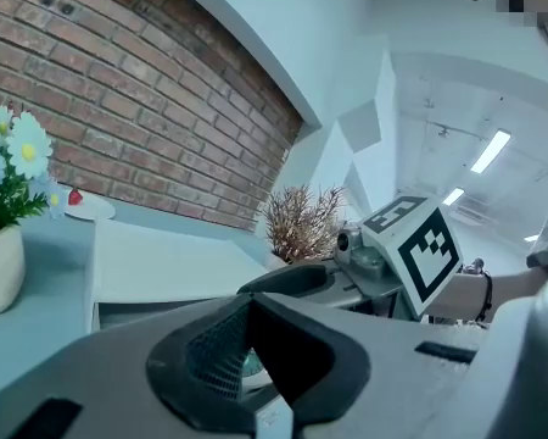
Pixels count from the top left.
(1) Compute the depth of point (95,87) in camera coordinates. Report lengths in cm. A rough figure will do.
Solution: 27
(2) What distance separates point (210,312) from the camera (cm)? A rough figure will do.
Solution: 8
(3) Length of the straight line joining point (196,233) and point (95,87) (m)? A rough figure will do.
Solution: 0.52
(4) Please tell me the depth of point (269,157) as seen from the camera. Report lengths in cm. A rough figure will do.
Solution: 89
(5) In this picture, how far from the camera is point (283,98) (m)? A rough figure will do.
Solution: 0.79
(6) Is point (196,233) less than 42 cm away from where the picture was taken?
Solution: No.
